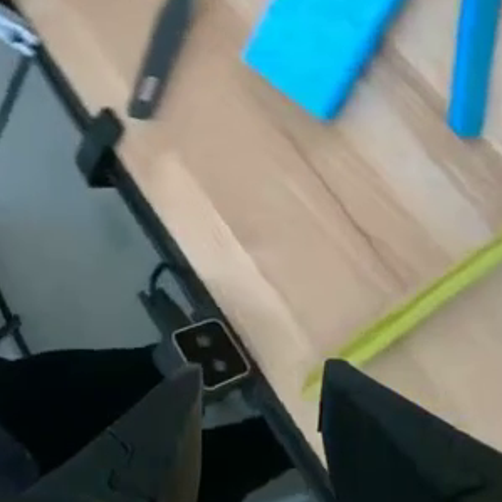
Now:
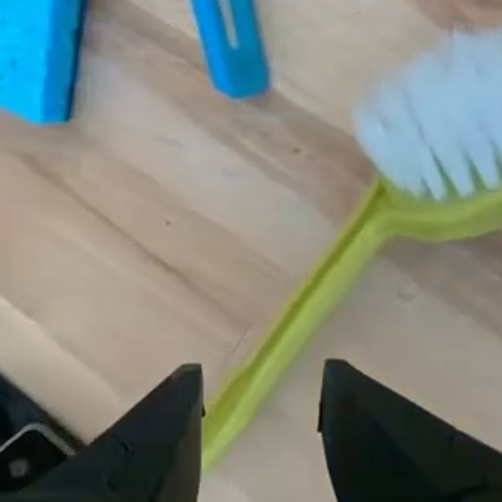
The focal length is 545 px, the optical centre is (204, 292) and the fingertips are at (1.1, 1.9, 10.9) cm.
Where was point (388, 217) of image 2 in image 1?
out of view
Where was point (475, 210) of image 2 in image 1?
out of view
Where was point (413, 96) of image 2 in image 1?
out of view
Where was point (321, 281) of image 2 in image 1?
[468, 265]
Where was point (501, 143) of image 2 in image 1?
out of view
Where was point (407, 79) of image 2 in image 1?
out of view
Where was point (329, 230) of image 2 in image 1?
[487, 235]
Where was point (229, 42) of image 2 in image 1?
[467, 101]
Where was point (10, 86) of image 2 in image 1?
[307, 90]
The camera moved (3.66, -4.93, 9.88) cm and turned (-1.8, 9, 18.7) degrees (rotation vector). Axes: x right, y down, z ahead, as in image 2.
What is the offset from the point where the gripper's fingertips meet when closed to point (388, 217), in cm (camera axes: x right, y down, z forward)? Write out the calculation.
Match in image 1: out of view, so can't triangulate
Estimated depth: about 12.5 cm
Right of the camera = (x - centre x) * depth / focal length = (388 - 204) * 12.5 / 545 = 4.2 cm
Down from the camera = (y - centre y) * depth / focal length = (217 - 292) * 12.5 / 545 = -1.7 cm
From the fingertips = (right, down, depth) - fingertips = (4.2, -1.7, 12.5) - (1.1, 1.9, 10.9) = (3.1, -3.6, 1.6) cm
Between the fingers? no
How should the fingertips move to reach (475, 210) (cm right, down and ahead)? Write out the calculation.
Match in image 1: out of view, so can't triangulate
Estimated depth: about 11.1 cm
Right of the camera = (x - centre x) * depth / focal length = (475 - 204) * 11.1 / 545 = 5.5 cm
Down from the camera = (y - centre y) * depth / focal length = (210 - 292) * 11.1 / 545 = -1.7 cm
From the fingertips = (right, down, depth) - fingertips = (5.5, -1.7, 11.1) - (1.1, 1.9, 10.9) = (4.4, -3.6, 0.2) cm
Between the fingers? no
